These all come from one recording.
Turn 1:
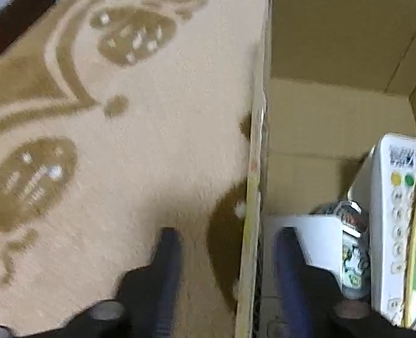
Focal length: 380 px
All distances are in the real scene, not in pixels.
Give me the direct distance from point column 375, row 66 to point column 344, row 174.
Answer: 91 mm.
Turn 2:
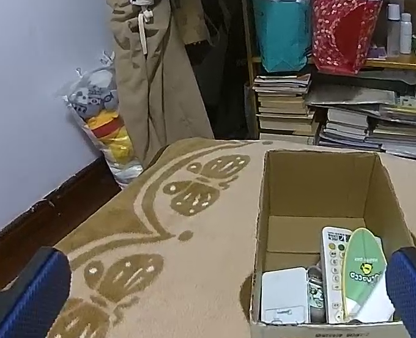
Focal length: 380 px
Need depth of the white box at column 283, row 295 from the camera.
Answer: 362 mm.
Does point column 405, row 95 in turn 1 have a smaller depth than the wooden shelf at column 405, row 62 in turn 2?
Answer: Yes.
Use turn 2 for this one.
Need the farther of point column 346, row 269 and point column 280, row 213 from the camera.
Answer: Point column 280, row 213.
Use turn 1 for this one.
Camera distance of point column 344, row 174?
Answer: 253 mm.
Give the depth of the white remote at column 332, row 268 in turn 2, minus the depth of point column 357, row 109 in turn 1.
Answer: 78 mm.
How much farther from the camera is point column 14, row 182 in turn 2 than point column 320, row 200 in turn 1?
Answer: 950 mm.
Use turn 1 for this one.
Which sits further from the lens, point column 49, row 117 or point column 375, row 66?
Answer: Point column 49, row 117.
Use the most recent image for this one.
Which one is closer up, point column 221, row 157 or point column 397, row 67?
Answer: Point column 221, row 157.
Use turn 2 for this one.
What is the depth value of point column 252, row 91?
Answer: 1311 mm.
